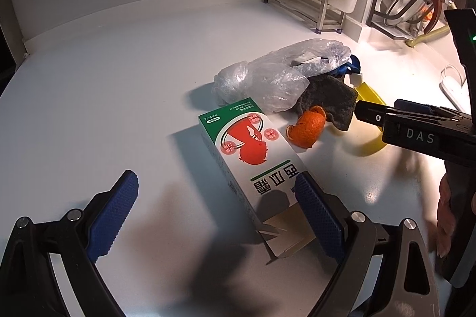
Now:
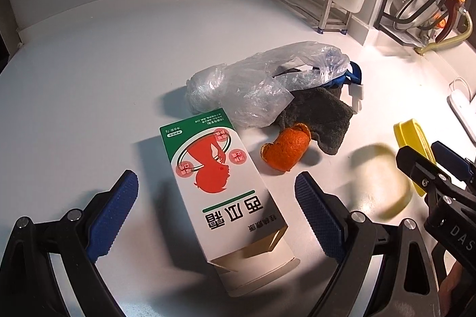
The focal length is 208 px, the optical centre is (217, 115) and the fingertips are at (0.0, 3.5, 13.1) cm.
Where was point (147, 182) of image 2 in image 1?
[187, 167]
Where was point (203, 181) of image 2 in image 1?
[247, 155]
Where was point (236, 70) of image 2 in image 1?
[258, 64]
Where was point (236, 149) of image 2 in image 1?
[269, 128]
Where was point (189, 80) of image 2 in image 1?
[217, 75]
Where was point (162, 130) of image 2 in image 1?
[201, 118]
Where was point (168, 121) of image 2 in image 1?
[203, 112]
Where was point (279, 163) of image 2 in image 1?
[303, 140]
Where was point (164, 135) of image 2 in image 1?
[203, 122]
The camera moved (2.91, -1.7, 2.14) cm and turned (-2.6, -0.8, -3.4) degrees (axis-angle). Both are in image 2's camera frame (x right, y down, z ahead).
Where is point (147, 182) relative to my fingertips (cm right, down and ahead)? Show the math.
Match in image 1: (187, 167)
Lens distortion: too large to triangulate
Depth by eye ≈ 14.6 cm
Right of the camera ≈ -5.3 cm
Down from the camera ≈ 5.0 cm
Offset = (right, down, depth) - fingertips = (-5.3, 5.0, 14.6) - (0.0, 3.5, 13.1) = (-5.3, 1.5, 1.5) cm
Would the fingertips close on that exact spot? no
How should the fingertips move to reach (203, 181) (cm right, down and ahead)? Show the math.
Match in image 1: (247, 155)
Lens distortion: small
With the camera's turn undone = (247, 155) rotated by (2.6, 0.8, 3.4) degrees = (248, 147)
Shift in x = 248 - 203 = 45 px
Pixels from centre = 248 - 217 = 31 px
Depth = (focal length · move right - pixels from centre · move ahead) / shift = (208 · 2.91 - 31 · 2.14) / 45 = (605.28 - 66.34) / 45 = 538.94 / 45 = 12.0 cm
Right of the camera = (x - centre x) · depth / focal length = (203 - 217) · 12.0 / 208 = -0.8 cm
Down from the camera = (y - centre y) · depth / focal length = (181 - 115) · 12.0 / 208 = 3.8 cm
Offset = (right, down, depth) - fingertips = (-0.8, 3.8, 12.0) - (0.0, 3.5, 13.1) = (-0.8, 0.3, -1.1) cm
Would the fingertips close on that exact spot? yes
